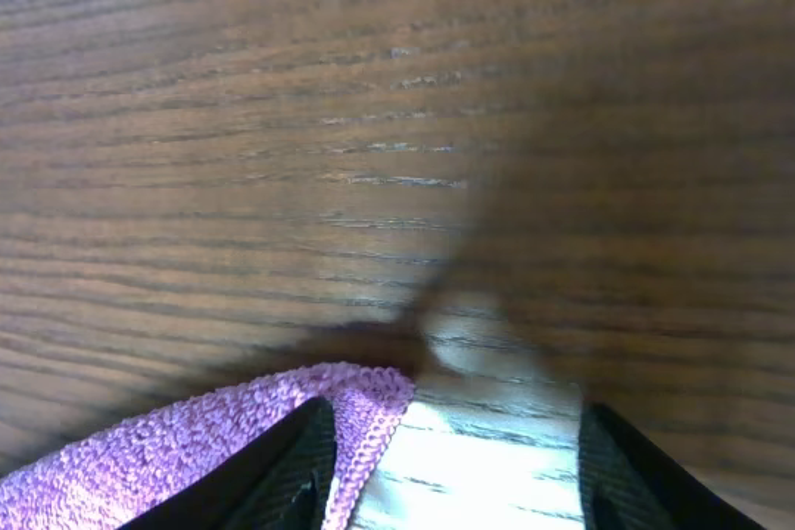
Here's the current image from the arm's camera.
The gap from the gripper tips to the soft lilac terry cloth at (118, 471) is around 10 cm.
